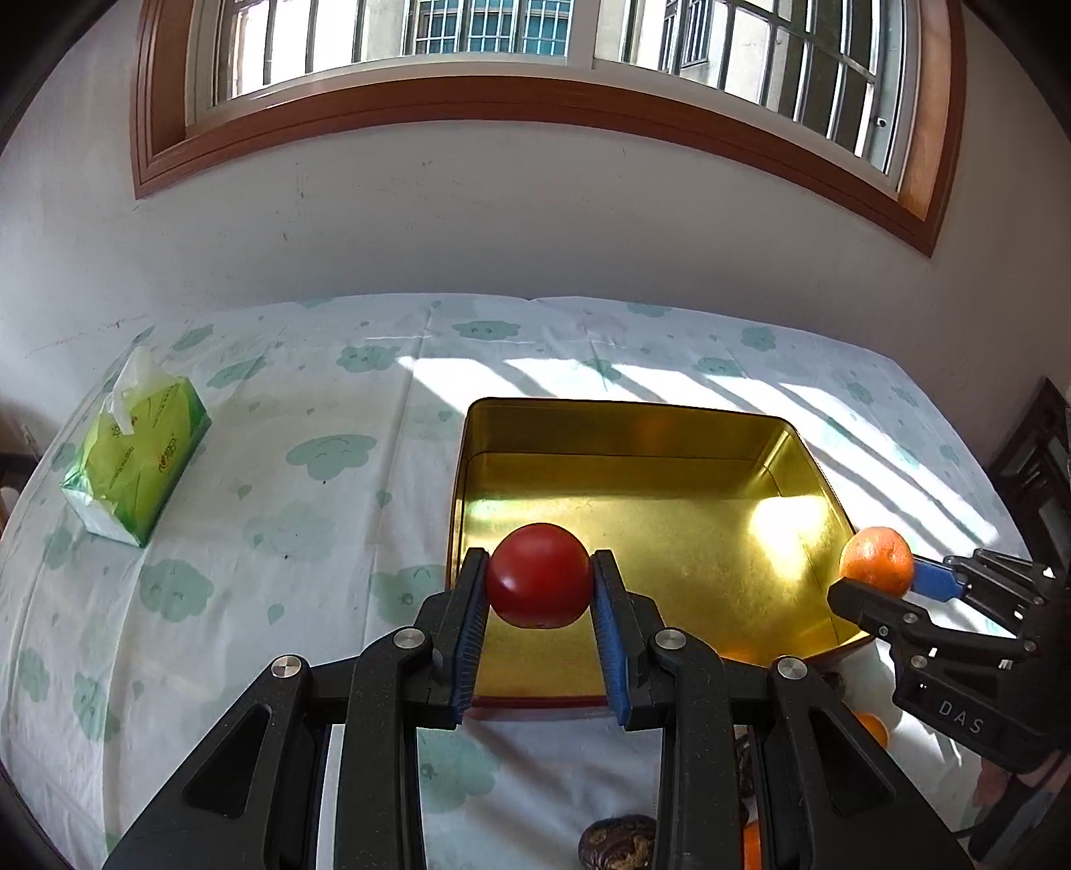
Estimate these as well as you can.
The real width of the red tomato near x=541, y=584 is roughly 0.03 metres.
The Euclidean distance from the gold tin tray near x=715, y=512 to the red tomato near x=541, y=584 measures 0.20 metres.
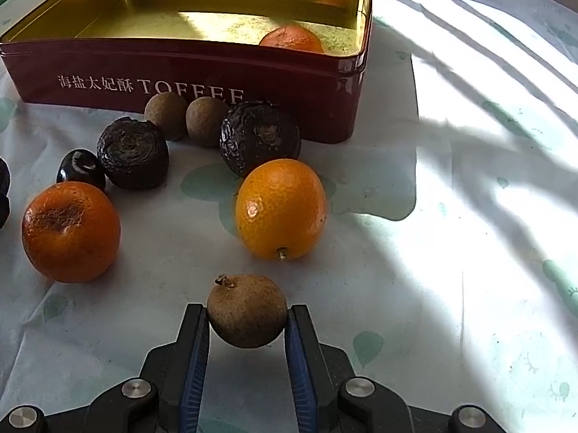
The Euclidean distance from the small brown fruit near x=246, y=306 to the whole orange near x=71, y=225 measures 0.07 metres.
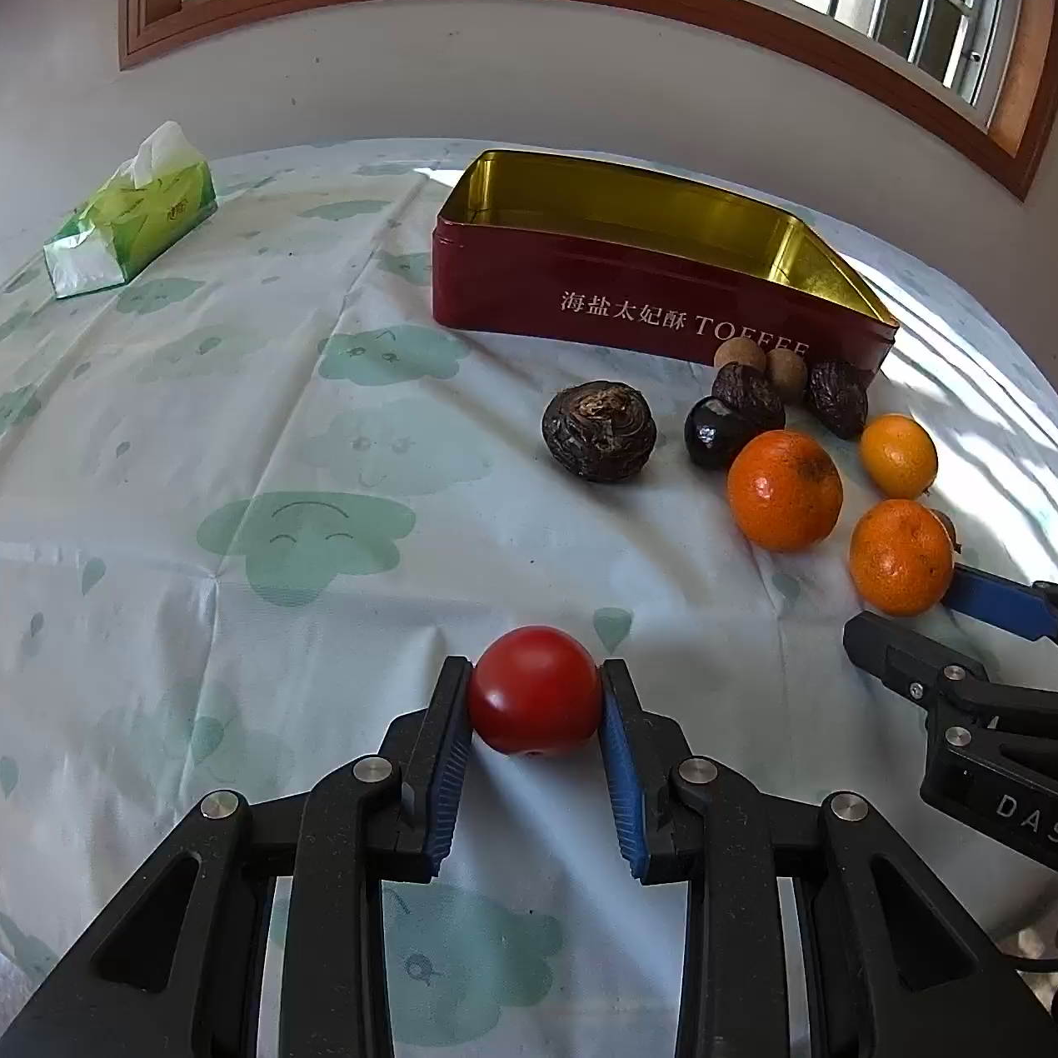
The Euclidean distance from the red tomato near x=536, y=698 to the green tissue pack near x=162, y=191 measures 0.44 metres.
